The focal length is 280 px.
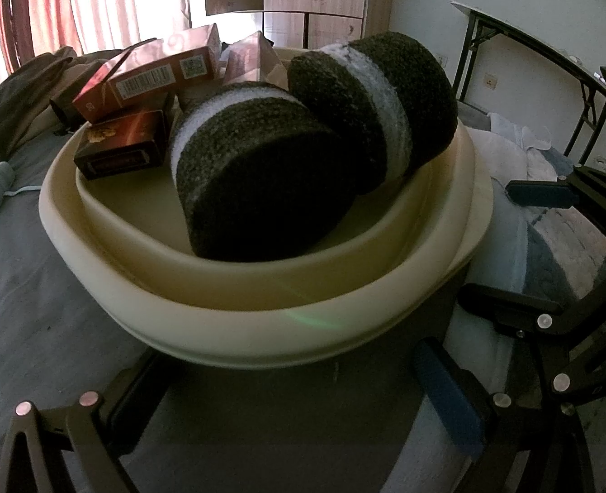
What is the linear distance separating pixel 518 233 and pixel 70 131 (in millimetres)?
425

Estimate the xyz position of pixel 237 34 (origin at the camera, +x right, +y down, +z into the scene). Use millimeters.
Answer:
(-465, -1584, 1564)

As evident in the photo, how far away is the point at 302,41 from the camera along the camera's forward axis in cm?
140.8

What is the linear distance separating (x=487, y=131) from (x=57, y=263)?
0.390 m

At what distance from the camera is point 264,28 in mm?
1443

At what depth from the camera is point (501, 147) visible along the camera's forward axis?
19.9 cm

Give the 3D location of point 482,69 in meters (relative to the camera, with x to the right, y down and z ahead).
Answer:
(1.176, -1.168, 1.232)

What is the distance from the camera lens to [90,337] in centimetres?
10.9

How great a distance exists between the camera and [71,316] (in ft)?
0.378

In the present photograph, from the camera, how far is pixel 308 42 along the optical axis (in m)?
1.410

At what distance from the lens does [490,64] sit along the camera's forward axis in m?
1.169

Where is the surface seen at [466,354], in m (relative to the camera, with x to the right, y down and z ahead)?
(0.073, 0.046, 0.099)

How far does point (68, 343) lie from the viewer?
0.345ft

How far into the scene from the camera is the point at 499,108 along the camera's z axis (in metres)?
1.326
